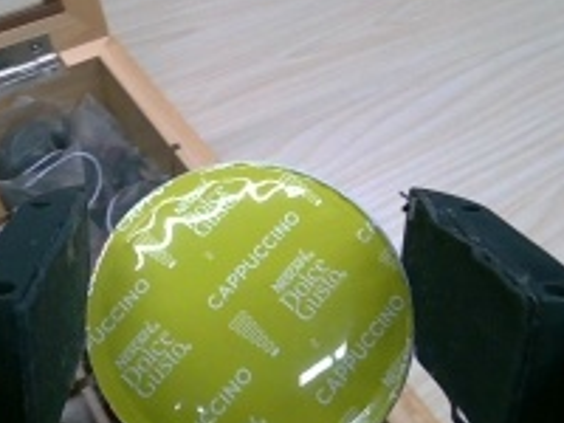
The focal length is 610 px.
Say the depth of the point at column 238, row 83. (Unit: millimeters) 377 millimeters
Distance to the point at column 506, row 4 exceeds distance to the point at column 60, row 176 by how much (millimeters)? 218 millimeters
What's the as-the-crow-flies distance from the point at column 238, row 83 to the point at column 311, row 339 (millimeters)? 310 millimeters
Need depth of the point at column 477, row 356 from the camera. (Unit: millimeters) 84 millimeters
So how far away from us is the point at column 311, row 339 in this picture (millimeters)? 84 millimeters
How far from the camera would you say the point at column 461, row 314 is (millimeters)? 88 millimeters
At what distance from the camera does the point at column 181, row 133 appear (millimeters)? 239 millimeters
